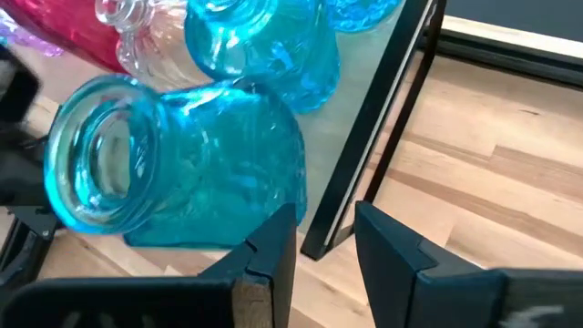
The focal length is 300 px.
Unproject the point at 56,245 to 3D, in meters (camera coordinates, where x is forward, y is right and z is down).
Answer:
(0.473, -0.389, 0.131)

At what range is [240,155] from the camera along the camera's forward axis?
0.12 m

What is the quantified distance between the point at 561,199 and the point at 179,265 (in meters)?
0.43

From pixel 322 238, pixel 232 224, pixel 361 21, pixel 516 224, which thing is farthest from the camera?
pixel 516 224

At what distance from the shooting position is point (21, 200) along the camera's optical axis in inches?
16.82

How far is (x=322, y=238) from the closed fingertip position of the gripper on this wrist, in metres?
0.05

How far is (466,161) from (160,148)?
0.965 ft

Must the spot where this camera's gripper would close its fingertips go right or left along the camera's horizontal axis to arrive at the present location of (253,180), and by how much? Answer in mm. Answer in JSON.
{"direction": "left", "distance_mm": 29}

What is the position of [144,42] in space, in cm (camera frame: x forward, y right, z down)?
(17.7, -9.2, -7.3)

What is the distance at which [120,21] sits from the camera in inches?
6.43

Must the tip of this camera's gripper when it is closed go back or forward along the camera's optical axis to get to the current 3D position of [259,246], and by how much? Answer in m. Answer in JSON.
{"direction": "back", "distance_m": 0.039}

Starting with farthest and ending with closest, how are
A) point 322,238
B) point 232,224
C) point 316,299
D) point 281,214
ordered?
point 316,299, point 322,238, point 232,224, point 281,214

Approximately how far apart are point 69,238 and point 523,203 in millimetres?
610

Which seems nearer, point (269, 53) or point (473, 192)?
point (269, 53)

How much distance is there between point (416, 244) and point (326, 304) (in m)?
0.29

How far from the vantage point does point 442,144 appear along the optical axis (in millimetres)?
305

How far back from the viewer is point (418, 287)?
6.0 cm

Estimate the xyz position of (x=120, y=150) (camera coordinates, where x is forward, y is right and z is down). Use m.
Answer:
(0.098, -0.059, -0.005)

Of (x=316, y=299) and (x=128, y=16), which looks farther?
(x=316, y=299)

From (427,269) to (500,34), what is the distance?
32.2cm

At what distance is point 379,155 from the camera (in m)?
0.32

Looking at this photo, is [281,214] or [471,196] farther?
[471,196]

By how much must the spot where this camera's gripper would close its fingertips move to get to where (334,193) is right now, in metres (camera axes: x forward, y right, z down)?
(0.047, 0.009, -0.003)

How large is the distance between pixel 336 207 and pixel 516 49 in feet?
0.87

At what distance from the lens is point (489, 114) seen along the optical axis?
29.4cm

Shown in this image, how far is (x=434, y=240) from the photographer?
0.978ft

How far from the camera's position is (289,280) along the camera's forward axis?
8.1 cm
